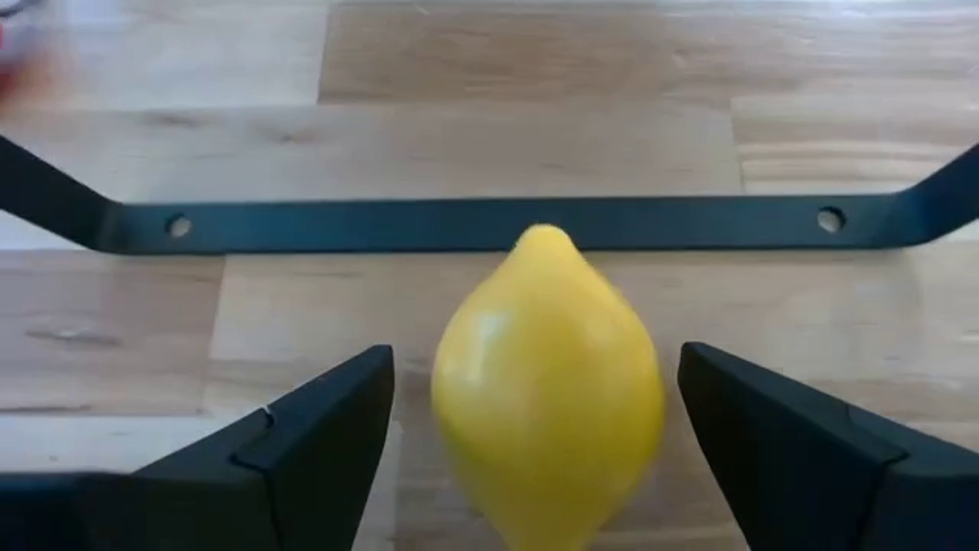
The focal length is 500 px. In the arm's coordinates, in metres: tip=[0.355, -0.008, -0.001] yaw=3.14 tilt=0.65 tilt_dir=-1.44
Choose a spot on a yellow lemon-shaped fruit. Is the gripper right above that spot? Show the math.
Yellow lemon-shaped fruit: at (546, 381)
Where the gripper would land: (550, 360)
Offset right in the image ≈ 0.000 m
Offset up in the image ≈ -0.007 m
Image right, in the arm's axes = (cos(yaw), sin(yaw)) = (cos(3.14), sin(3.14)) = (-1.000, 0.002)
Image up, in the arm's axes = (-sin(yaw), cos(yaw)) = (-0.002, -1.000)
Move = offset right * image right + offset up * image up = 0.000 * (-1.000, 0.002) + (-0.007) * (-0.002, -1.000) = (0.000, 0.007) m
Goal = tip + move = (0.355, -0.008) + (0.000, 0.007) = (0.355, -0.001) m
Length of the move = sqrt(0.000^2 + 0.007^2) = 0.007 m
Lined up (within 0.02 m)? 0.007 < 0.02, so yes
